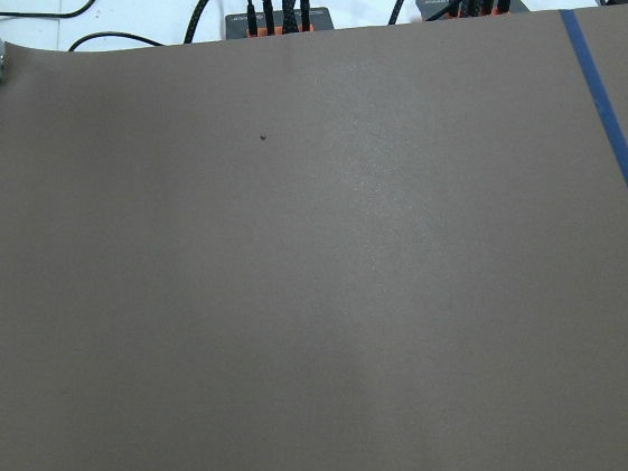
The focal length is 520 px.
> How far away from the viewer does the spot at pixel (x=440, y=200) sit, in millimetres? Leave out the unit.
303
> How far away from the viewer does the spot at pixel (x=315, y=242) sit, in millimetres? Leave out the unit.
290
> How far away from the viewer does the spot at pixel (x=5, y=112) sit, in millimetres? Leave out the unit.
317
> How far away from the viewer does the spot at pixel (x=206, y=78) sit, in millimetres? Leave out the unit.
333
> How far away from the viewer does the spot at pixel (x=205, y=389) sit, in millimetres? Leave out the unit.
257
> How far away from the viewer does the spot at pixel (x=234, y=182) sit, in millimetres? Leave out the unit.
304
